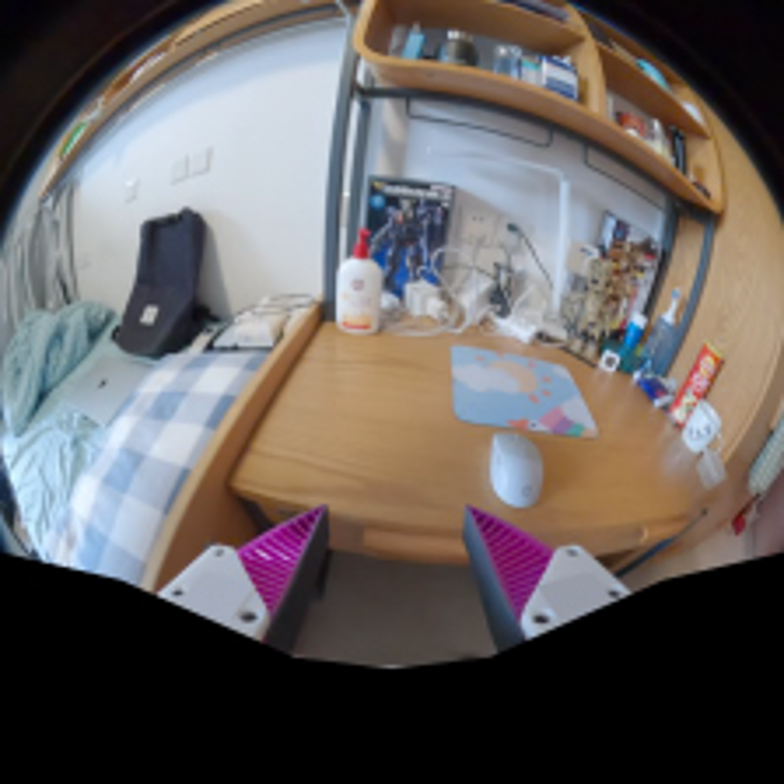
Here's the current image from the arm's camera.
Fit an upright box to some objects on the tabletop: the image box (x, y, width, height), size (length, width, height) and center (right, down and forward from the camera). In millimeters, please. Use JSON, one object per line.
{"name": "white computer mouse", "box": [490, 430, 52, 78], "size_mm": [80, 51, 54], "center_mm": [140, 95, 330]}

